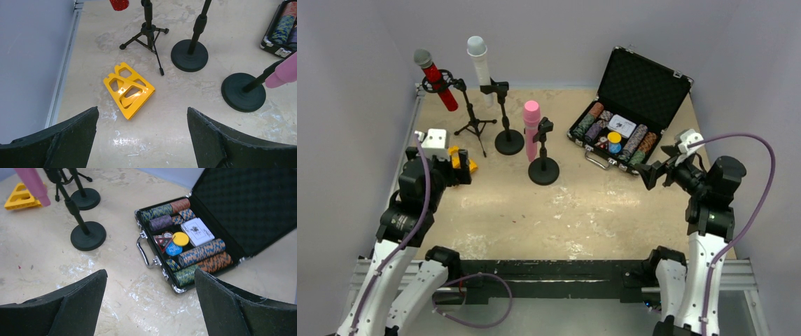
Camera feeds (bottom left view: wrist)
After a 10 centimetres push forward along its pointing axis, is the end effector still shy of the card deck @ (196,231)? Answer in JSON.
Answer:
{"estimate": true}
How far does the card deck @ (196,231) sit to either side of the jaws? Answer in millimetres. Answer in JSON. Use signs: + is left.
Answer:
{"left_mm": -143}
